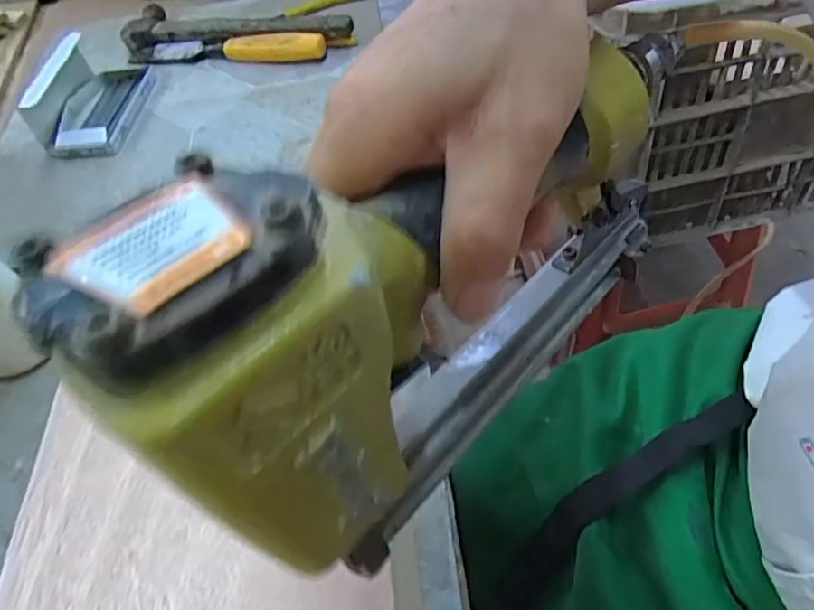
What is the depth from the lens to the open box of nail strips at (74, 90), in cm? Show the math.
Edges: (81, 33), (29, 128)
Physical size across the view: about 10.9 cm
Size in pixels = sqrt((81 - 29)^2 + (128 - 33)^2) = 108 px
Focal length: about 580 px
Depth = focal length * physical size / size in pixels = 580 * 10.9 / 108 = 58.5 cm
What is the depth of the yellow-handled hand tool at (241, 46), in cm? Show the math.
Edges: (161, 57), (326, 56)
Physical size across the view: about 18.4 cm
Size in pixels = sqrt((326 - 161)^2 + (57 - 56)^2) = 165 px
Depth = focal length * physical size / size in pixels = 580 * 18.4 / 165 = 64.7 cm
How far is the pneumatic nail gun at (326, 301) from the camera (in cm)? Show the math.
Edges: (14, 251), (669, 70)
Physical size across the view: about 23.2 cm
Size in pixels = sqrt((669 - 14)^2 + (251 - 70)^2) = 680 px
Depth = focal length * physical size / size in pixels = 580 * 23.2 / 680 = 19.8 cm
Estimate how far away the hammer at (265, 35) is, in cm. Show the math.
Edges: (119, 33), (352, 33)
Physical size across the view: about 26.4 cm
Size in pixels = 352 - 119 = 233 px
Depth = focal length * physical size / size in pixels = 580 * 26.4 / 233 = 65.7 cm
